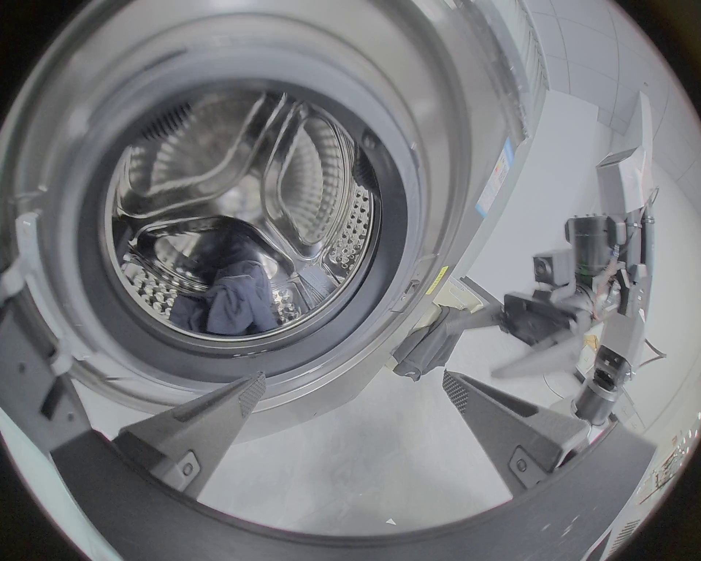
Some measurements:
- Is it the case that the point at (288, 184) is closer to the camera than the dark blue garment at (234, 299)? Reply YES or NO.
- NO
- Compute the depth of the point at (251, 224) in camera coordinates. In cm, please.
- 36.7 cm
- Tell me how far into the scene the point at (252, 132) sits, measured from the camera. In cm, please.
- 26.3 cm
- distance from camera to the point at (320, 161)? In cm, please.
- 38.1 cm
- which one closer to camera, the point at (205, 156) or the point at (514, 236)?
- the point at (205, 156)
- Report the point-to-point distance between the dark blue garment at (234, 299) and the point at (288, 184). In cm, please.
- 25.8 cm
- What distance is the point at (398, 335) from the camera at? In cm, please.
- 36.2 cm
